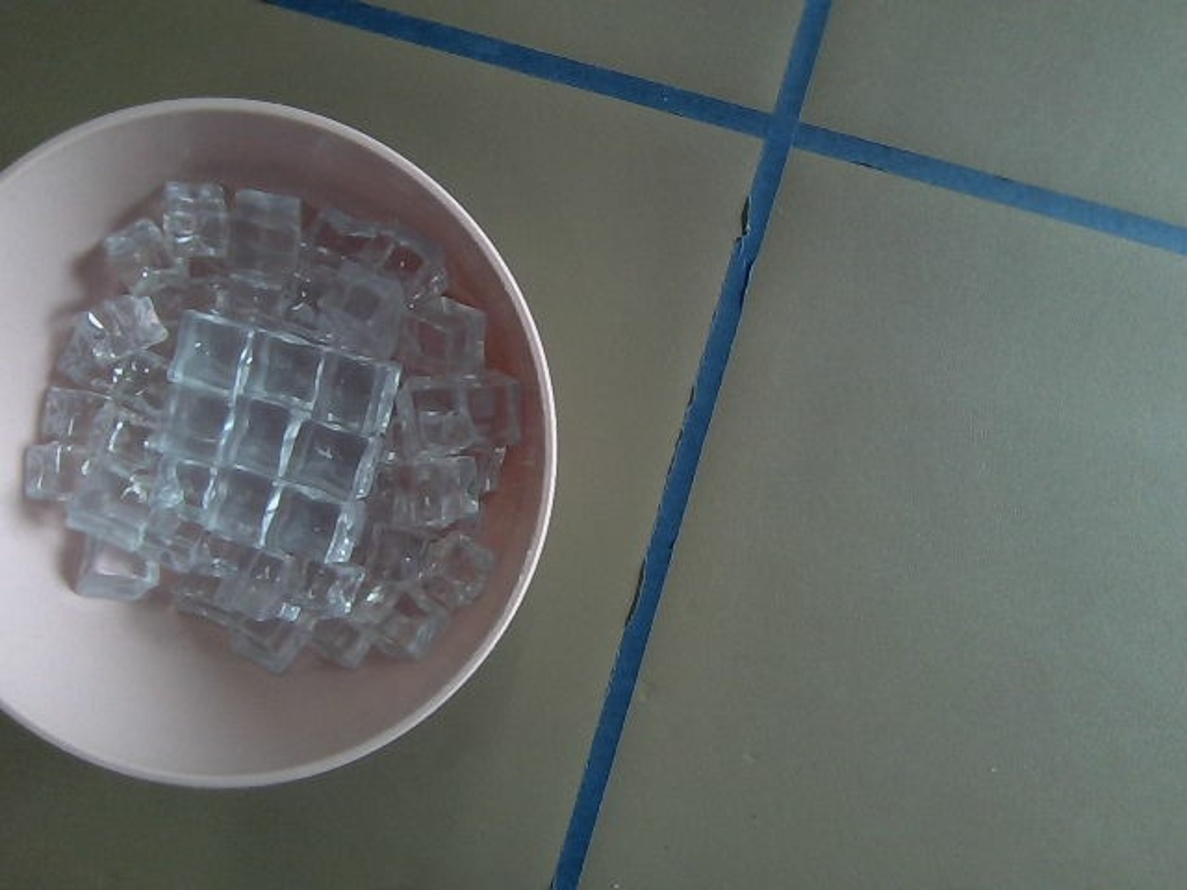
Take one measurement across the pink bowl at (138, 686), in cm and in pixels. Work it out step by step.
Actual size ≈ 20.0 cm
Edges: (278, 106), (278, 781)
Size in the image = 781 - 106 = 675 px
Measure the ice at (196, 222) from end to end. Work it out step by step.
Actual size ≈ 2.3 cm
Edges: (196, 184), (196, 254)
Size in the image = 254 - 184 = 70 px
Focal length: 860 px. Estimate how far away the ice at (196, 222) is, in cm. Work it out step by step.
Depth = focal length × actual size / size in the image = 860 × 2.3 / 70 = 28.3 cm
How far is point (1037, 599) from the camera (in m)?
0.338
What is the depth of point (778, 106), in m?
0.335
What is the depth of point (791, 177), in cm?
33.6
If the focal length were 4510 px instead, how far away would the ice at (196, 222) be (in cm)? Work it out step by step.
Depth = focal length × actual size / size in the image = 4510 × 2.3 / 70 = 148.2 cm
